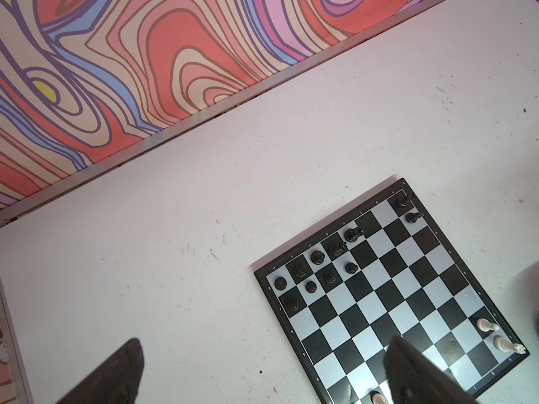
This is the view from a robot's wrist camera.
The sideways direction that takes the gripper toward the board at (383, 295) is right.
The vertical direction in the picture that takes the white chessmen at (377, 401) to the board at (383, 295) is up.
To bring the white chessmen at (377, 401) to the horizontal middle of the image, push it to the left.
